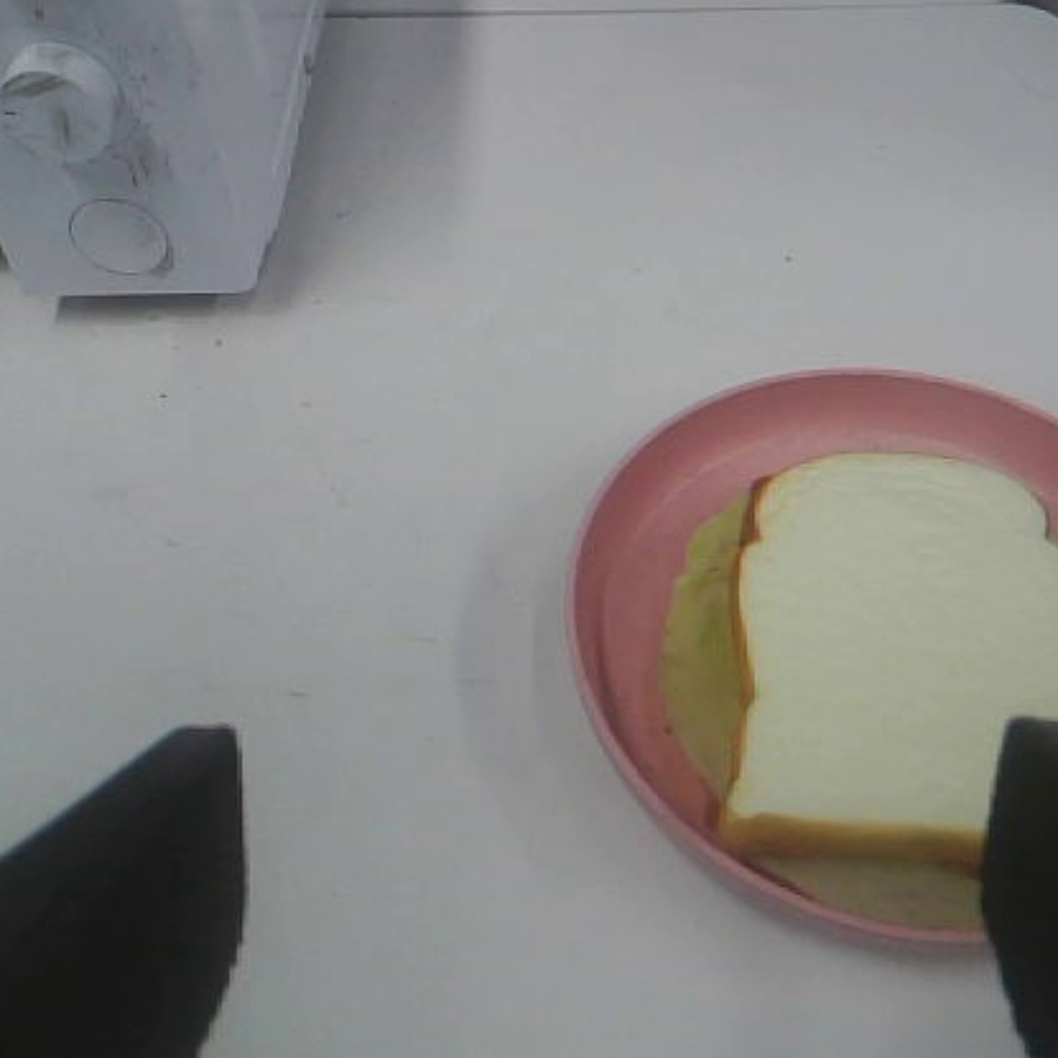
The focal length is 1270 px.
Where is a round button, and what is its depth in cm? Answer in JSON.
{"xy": [115, 233], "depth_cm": 49.0}
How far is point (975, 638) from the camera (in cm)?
36.5
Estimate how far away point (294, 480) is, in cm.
47.0
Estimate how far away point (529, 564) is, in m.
0.44
